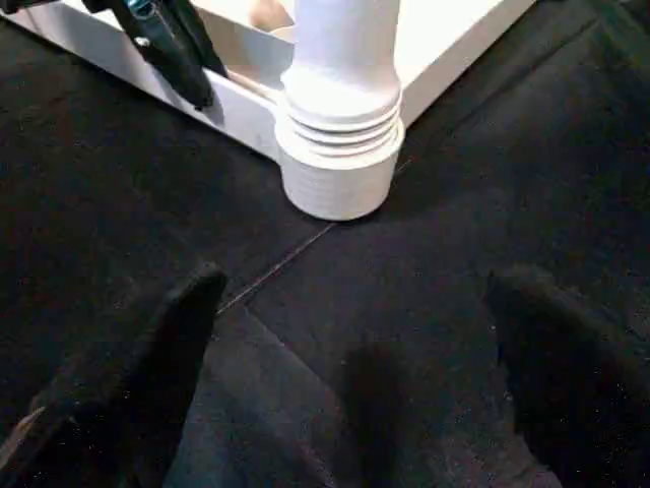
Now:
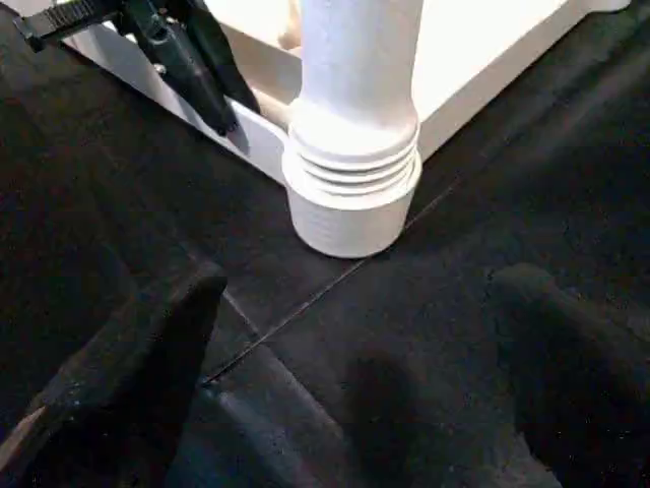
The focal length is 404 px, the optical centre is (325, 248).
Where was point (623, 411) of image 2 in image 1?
on the gripper
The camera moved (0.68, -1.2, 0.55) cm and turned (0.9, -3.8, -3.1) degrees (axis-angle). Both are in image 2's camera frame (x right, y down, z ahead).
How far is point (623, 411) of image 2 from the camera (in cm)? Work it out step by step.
In image 1: it moves with the camera, so can't triangulate
Estimated depth ≈ 6.4 cm
